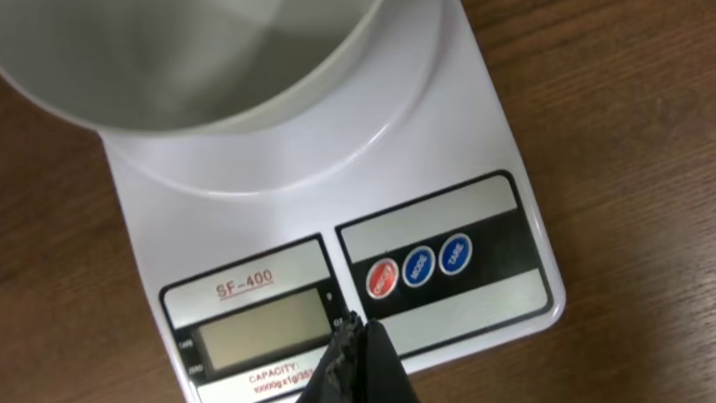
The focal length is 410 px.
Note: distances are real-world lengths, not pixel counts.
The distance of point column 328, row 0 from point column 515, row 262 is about 115 mm.
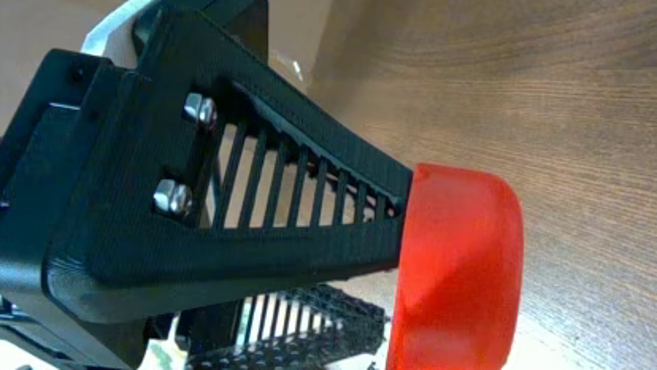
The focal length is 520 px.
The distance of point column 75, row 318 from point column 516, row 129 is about 301 mm.
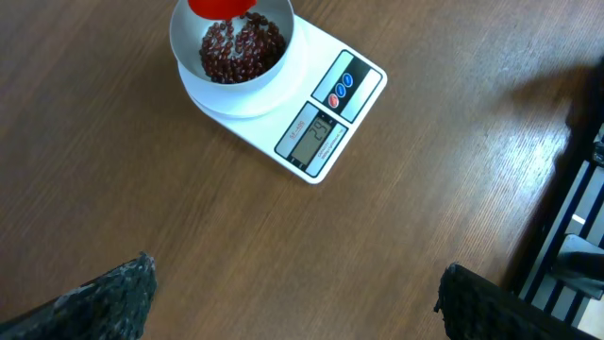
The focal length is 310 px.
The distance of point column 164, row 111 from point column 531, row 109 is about 429 mm.
